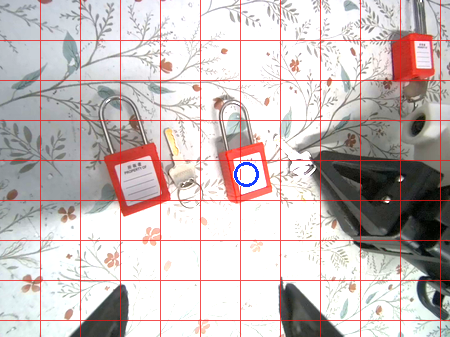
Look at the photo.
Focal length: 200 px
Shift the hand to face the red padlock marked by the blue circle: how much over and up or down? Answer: Just 0.040m to the right and 0.011m up.
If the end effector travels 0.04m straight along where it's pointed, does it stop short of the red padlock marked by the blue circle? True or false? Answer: true
